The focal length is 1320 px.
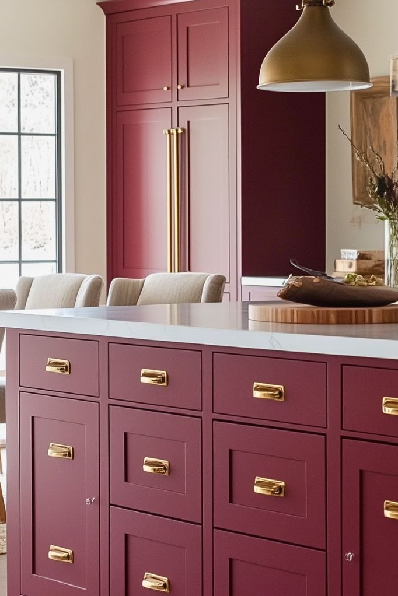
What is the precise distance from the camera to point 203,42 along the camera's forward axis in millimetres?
6987

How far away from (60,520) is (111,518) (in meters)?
0.21

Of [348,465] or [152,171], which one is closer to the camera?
[348,465]

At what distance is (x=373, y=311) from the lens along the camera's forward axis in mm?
3146

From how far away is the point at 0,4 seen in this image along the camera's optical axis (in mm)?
7311

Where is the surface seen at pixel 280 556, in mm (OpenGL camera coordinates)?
(183, -577, -2969)

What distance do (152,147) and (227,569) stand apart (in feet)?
14.9

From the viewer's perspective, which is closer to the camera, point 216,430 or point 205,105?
point 216,430

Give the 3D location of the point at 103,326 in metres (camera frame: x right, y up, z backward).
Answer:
(-0.24, -0.07, -3.36)

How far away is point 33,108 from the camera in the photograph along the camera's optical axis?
755cm

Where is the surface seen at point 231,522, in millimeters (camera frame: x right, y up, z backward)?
(75, -520, -3083)

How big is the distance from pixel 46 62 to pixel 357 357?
16.6 ft

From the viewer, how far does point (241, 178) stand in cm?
682

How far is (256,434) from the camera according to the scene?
3.01 metres

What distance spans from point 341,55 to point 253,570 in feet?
4.81

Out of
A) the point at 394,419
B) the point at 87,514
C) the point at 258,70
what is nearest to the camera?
the point at 394,419

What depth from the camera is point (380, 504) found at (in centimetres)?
275

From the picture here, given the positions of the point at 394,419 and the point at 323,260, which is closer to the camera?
the point at 394,419

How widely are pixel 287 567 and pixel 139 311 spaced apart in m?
1.01

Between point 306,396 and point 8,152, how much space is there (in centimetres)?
489

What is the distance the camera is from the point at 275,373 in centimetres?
295

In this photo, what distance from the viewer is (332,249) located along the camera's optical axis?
284 inches

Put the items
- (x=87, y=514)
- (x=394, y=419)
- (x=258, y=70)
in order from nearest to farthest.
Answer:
(x=394, y=419) → (x=87, y=514) → (x=258, y=70)
